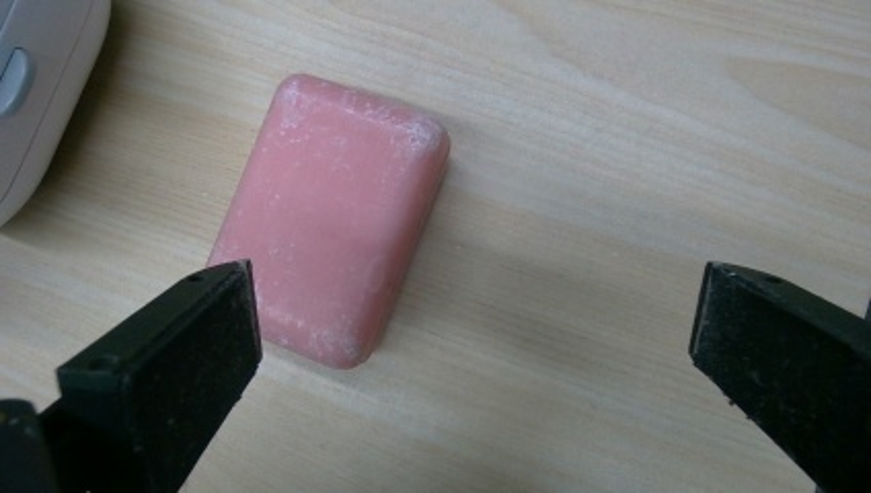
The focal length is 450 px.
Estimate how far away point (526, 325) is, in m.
0.145
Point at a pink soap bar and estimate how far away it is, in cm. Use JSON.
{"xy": [325, 220], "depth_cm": 12.4}
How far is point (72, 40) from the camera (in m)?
0.136
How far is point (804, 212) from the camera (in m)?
0.138
